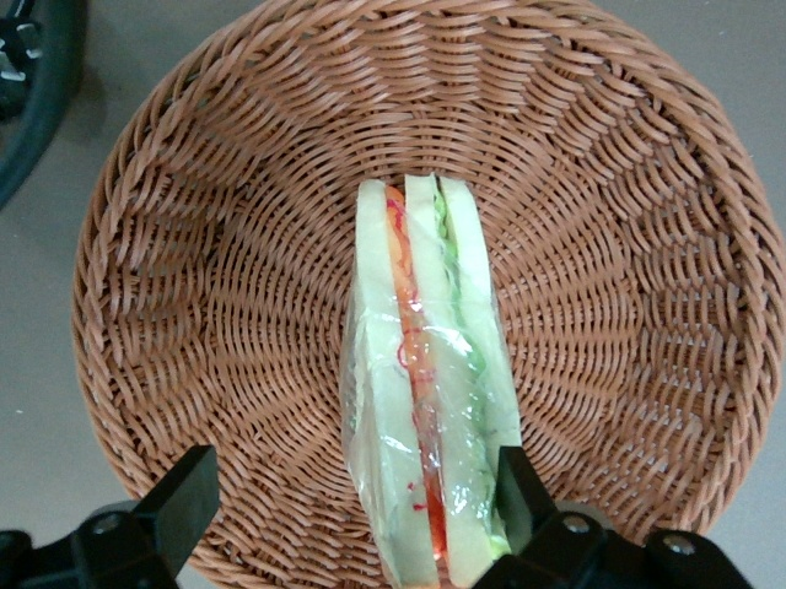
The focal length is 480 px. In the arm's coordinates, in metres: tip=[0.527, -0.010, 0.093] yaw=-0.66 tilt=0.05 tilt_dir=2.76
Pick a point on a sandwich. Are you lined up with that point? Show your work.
Sandwich: pixel (424, 406)
Where the gripper would land: (360, 453)
Error right in the image ≈ 0.021 m
Error up in the image ≈ 0.022 m
Image right, in the arm's axes = (cos(yaw), sin(yaw)) = (cos(-0.66), sin(-0.66)) = (0.790, -0.613)
Image up, in the arm's axes = (-sin(yaw), cos(yaw)) = (0.613, 0.790)
Move = error right × image right + error up × image up = 0.021 × (0.790, -0.613) + 0.022 × (0.613, 0.790) = (0.030, 0.005) m
New position = tip + move = (0.527, -0.010) + (0.030, 0.005) = (0.557, -0.005) m
Distance to move = √(0.030² + 0.005²) = 0.030 m
Lined up (within 0.02 m)? 0.030 ≥ 0.02, so no
